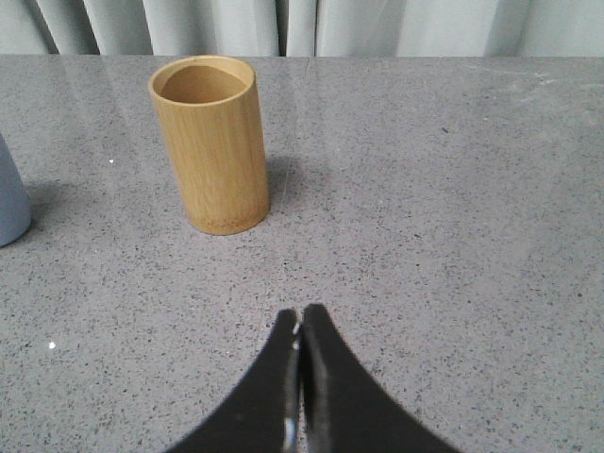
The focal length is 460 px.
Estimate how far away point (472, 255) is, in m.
0.38
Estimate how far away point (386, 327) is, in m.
0.34
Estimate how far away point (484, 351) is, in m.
0.32
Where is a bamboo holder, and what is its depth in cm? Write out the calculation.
Position in the image: (204, 94)
Opposite edges: (194, 57), (246, 229)
Apparent span = √((246 - 194)² + (229 - 57)²) = 180 px
Actual span ≈ 14.8 cm
Distance from the camera = focal length × actual span / apparent span = 460 × 14.8 / 180 = 37.8 cm
